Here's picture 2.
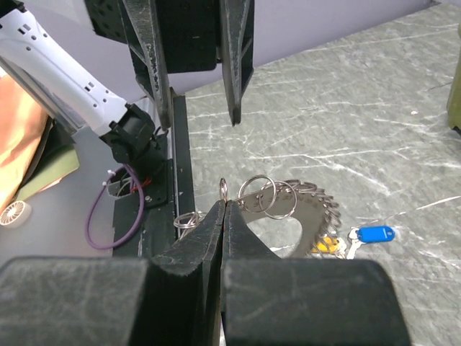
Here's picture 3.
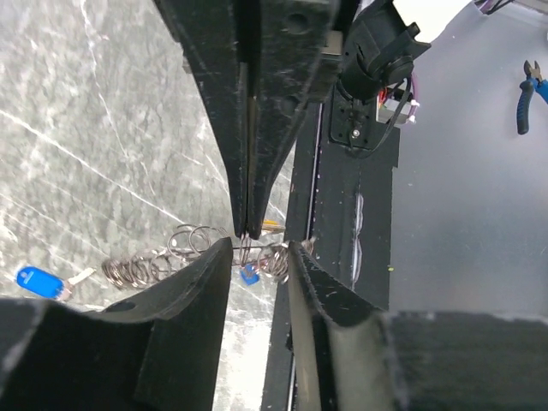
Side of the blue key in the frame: left.
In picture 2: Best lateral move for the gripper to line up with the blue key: right.
